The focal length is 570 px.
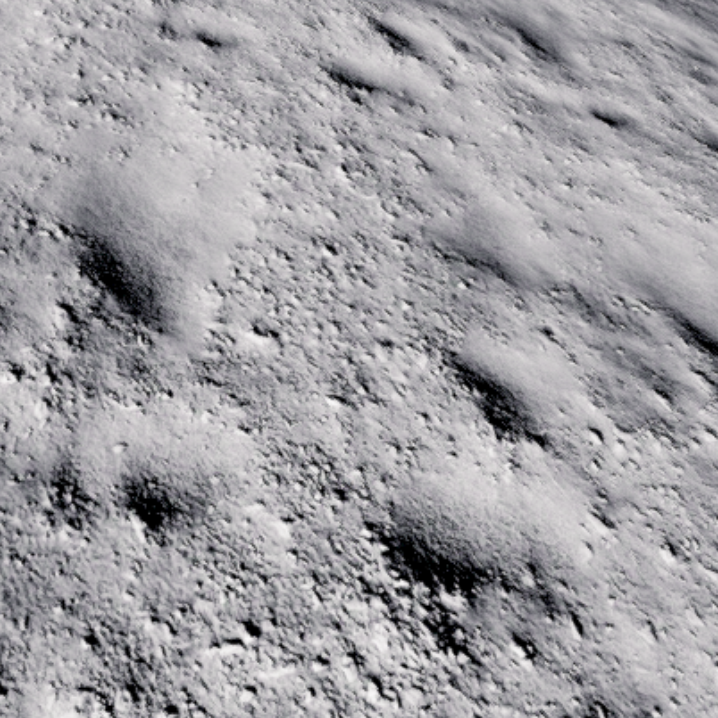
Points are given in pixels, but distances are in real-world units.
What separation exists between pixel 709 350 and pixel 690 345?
0.46 feet

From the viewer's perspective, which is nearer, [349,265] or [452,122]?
[349,265]

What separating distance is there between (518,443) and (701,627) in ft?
3.74

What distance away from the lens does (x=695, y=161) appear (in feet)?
19.7

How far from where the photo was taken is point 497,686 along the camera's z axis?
278 centimetres

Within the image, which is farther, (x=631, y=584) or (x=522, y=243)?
(x=522, y=243)

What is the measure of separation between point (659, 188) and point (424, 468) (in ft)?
13.0

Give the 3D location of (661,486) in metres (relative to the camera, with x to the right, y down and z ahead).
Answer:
(1.69, 0.69, 3.63)

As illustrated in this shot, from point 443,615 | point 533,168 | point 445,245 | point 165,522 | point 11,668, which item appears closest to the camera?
point 11,668

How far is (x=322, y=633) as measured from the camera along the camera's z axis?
105 inches

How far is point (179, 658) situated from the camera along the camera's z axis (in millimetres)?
2455

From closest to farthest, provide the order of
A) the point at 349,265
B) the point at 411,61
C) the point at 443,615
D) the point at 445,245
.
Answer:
the point at 443,615 → the point at 349,265 → the point at 445,245 → the point at 411,61

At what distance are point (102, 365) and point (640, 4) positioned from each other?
9199mm

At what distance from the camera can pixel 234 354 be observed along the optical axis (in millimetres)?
3228

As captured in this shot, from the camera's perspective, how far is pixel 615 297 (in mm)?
4468

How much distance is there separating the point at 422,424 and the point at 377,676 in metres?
1.23

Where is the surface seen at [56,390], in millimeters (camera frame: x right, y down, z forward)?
(-1565, 156, 2817)

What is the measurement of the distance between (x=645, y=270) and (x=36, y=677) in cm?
470

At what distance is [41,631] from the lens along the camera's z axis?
2.34 m

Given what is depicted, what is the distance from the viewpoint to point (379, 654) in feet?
8.85

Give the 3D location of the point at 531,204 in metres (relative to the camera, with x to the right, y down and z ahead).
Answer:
(1.40, -1.31, 4.83)

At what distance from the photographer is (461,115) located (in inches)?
209

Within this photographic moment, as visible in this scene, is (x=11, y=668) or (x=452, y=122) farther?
(x=452, y=122)
